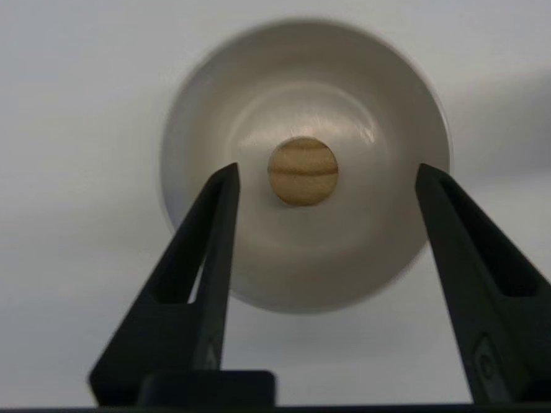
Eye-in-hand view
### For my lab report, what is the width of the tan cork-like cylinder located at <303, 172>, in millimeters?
Approx. 36 millimeters

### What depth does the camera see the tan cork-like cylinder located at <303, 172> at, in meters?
Approx. 0.204 meters

